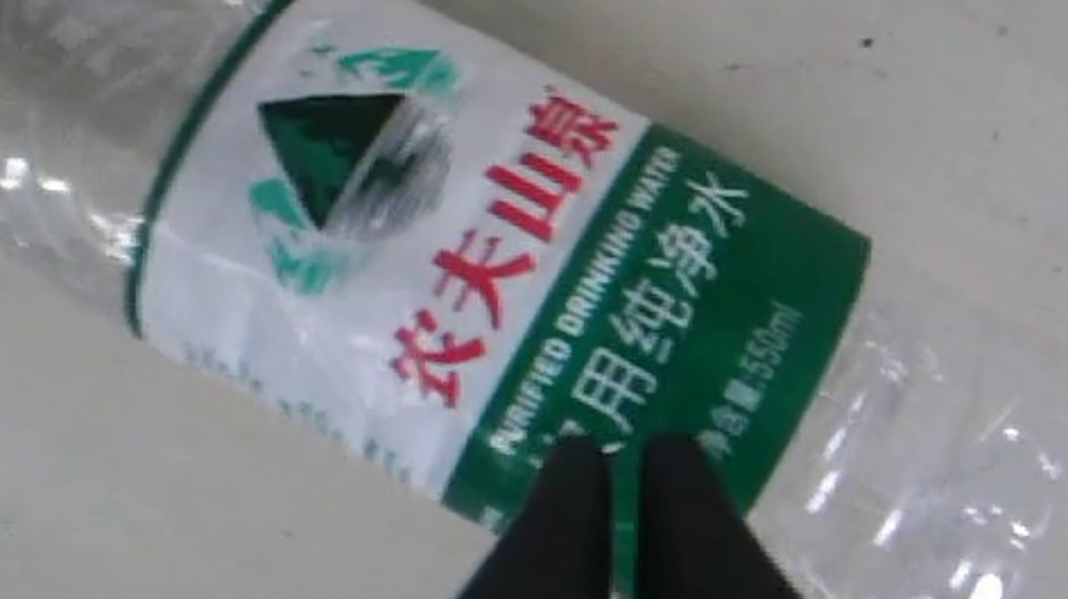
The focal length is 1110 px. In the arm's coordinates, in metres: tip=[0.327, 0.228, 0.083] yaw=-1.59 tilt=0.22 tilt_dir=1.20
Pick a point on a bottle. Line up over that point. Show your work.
Bottle: pixel (340, 200)
Spot straight below the gripper: (679, 371)
Offset right in the picture ≈ -0.048 m
Offset up in the picture ≈ 0.022 m
Picture right, in the arm's axes = (cos(yaw), sin(yaw)) = (cos(-1.59), sin(-1.59)) = (-0.019, -1.000)
Picture up, in the arm's axes = (-sin(yaw), cos(yaw)) = (1.000, -0.019)
Move = offset right * picture right + offset up * picture up = -0.048 * (-0.019, -1.000) + 0.022 * (1.000, -0.019) = (0.023, 0.048) m
Goal = tip + move = (0.327, 0.228) + (0.023, 0.048) = (0.350, 0.276) m
Distance to move = sqrt(0.023^2 + 0.048^2) = 0.053 m
Lined up before moving (within 0.02 m)? 0.053 >= 0.02, so no
